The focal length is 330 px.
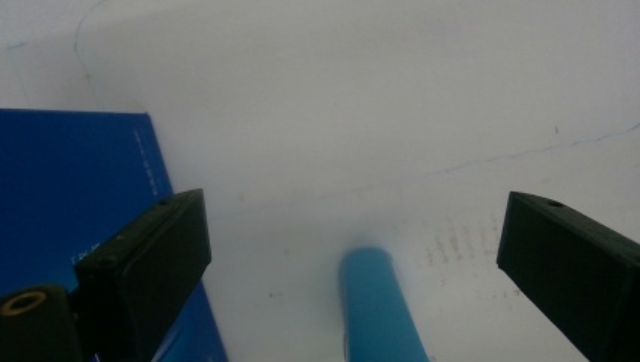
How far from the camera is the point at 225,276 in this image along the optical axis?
0.951 feet

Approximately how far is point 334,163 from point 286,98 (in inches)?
2.55

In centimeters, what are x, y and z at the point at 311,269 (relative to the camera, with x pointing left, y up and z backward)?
(0.6, -7.8, -28.7)

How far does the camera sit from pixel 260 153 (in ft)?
0.878

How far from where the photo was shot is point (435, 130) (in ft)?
0.858

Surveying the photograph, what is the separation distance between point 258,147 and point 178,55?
9.4 centimetres

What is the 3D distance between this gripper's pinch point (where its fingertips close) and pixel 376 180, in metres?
0.162

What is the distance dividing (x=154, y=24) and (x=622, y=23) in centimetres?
35.8

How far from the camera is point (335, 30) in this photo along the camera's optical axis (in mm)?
249

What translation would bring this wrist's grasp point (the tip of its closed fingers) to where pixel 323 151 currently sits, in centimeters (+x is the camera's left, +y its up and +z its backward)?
(0.6, 3.0, -15.4)

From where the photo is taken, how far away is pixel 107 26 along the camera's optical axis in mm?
252

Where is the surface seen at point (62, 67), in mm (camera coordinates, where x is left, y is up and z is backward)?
(204, 91, -258)

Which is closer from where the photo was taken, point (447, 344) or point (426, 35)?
point (426, 35)

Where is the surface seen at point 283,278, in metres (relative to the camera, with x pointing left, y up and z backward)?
(0.031, -0.087, -0.289)

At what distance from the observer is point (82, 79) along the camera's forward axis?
0.851 ft

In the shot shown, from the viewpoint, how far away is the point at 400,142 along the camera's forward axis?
0.264m

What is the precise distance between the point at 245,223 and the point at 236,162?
54mm

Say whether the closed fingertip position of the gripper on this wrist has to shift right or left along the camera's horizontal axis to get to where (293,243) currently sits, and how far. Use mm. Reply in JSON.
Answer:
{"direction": "left", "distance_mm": 32}

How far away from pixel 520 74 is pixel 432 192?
0.371 feet

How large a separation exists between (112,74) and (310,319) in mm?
266

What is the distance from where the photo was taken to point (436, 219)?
0.906 ft

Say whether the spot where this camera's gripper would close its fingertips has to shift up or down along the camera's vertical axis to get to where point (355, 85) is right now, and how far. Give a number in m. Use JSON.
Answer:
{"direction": "up", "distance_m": 0.082}

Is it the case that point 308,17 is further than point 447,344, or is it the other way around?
point 447,344

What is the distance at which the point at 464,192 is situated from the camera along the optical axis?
0.272 m
